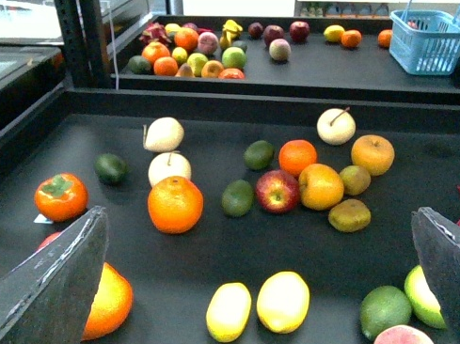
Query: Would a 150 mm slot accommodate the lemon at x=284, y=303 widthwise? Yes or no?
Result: yes
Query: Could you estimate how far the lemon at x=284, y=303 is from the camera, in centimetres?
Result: 49.8 cm
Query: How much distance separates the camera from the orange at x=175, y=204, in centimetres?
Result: 62.8 cm
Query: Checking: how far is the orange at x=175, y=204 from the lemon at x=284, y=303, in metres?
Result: 0.236 m
